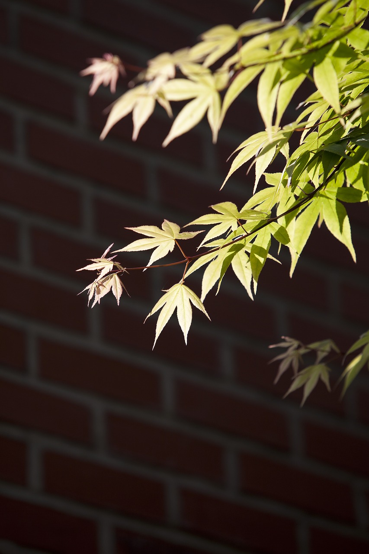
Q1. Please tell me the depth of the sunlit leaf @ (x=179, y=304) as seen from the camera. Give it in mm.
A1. 860 mm.

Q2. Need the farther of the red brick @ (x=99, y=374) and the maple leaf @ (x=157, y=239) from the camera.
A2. The red brick.

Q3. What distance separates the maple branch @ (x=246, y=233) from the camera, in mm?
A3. 827 mm.

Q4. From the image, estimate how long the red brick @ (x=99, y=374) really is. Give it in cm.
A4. 19.3 cm.

